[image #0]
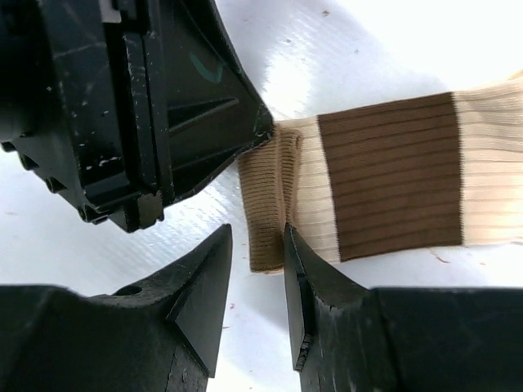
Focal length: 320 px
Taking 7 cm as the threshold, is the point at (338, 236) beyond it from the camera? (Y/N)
Y
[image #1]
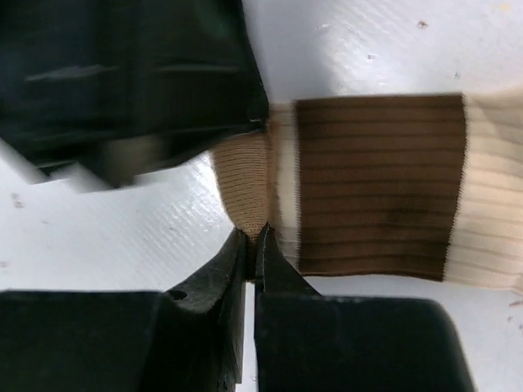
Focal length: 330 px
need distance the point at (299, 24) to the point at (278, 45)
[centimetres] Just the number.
1.2
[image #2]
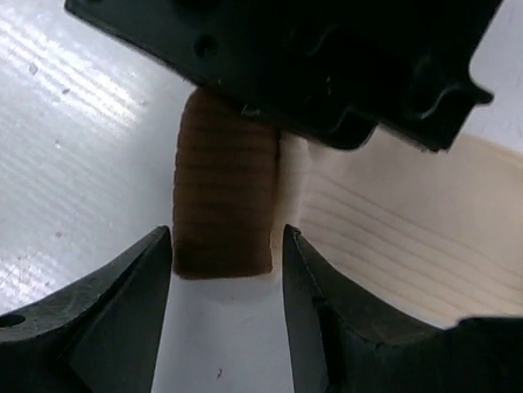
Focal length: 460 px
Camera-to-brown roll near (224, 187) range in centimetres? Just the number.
14.6
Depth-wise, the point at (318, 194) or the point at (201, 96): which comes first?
point at (201, 96)
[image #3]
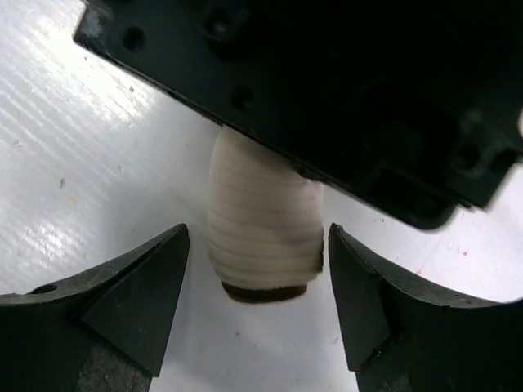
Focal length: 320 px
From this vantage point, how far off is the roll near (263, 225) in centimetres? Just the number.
12.4
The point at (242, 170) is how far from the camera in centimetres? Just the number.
12.0
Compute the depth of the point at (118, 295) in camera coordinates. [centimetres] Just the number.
8.1
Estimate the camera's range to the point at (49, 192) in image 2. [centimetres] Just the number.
16.8
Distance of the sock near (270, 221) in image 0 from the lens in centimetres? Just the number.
16.0
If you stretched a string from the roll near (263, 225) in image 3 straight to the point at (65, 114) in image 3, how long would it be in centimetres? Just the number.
9.8
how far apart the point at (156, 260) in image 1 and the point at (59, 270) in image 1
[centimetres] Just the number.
6.2
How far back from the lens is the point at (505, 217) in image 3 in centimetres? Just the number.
22.6
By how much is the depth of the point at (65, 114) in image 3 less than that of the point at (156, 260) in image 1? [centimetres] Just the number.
3.6
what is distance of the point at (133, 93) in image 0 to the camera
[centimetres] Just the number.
7.6
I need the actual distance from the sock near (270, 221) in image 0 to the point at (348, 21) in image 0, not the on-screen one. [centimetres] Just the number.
10.8
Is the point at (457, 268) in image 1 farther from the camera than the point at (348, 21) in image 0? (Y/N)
N
